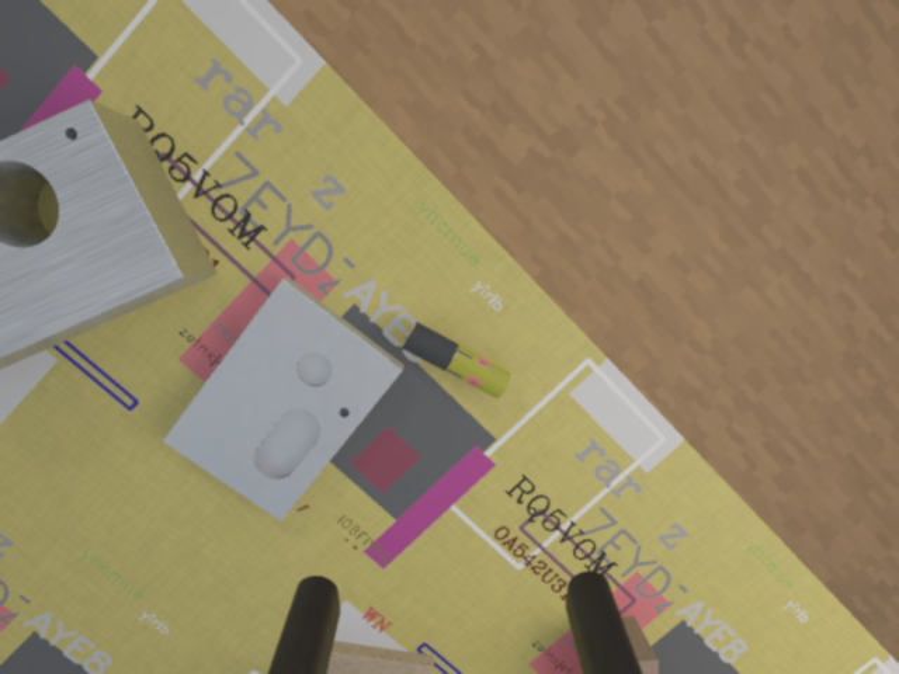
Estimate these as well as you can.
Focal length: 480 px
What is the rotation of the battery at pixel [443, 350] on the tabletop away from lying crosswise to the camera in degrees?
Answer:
29
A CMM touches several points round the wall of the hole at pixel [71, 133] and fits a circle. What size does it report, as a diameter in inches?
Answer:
0.2
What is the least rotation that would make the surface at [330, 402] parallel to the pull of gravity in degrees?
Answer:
90
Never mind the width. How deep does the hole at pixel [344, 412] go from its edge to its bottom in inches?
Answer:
0.3
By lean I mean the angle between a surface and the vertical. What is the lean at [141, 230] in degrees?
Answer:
90
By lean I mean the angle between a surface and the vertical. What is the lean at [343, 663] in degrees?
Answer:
90
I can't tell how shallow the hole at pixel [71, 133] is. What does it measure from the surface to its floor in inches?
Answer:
0.3
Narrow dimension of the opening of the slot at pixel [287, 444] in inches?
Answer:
1.0
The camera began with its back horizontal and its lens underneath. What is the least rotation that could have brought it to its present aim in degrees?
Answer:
11
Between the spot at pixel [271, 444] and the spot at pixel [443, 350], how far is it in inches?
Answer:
4.8
